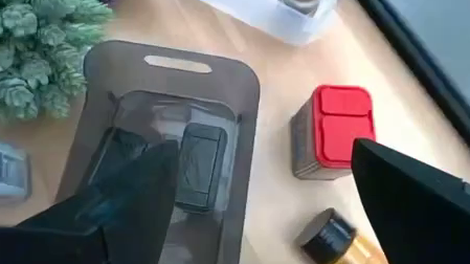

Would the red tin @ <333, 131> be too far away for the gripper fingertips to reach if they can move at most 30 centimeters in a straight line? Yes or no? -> no
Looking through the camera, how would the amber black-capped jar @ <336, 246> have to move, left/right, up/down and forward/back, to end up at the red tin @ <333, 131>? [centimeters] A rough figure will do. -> 0 centimeters to the left, 9 centimeters up, 1 centimeter back
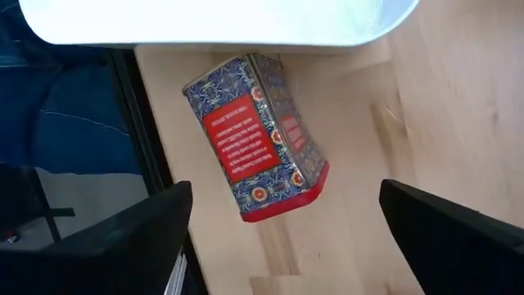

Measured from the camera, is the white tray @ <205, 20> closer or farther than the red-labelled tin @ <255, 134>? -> farther
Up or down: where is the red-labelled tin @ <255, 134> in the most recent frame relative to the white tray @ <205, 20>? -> down
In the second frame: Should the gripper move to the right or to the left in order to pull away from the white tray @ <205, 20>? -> right
